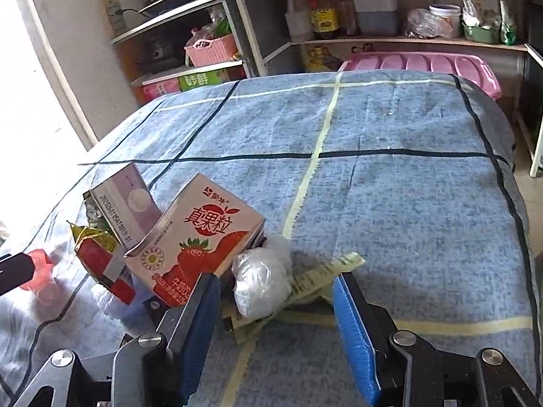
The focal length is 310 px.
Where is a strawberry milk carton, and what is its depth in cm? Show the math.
Pixel: (196, 248)
Edges: (148, 288), (235, 196)
Apparent span = √((235 - 148)² + (288 - 196)²) = 127 px
Real span ≈ 7.1 cm
Distance from the camera = focal length × real span / apparent span = 310 × 7.1 / 127 = 17.3 cm
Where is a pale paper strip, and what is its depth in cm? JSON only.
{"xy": [316, 274], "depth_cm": 16.5}
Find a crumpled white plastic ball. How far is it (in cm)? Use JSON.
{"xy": [261, 275], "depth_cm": 13.6}
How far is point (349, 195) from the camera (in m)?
0.22
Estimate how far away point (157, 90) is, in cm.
135.2
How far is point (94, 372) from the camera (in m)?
0.06
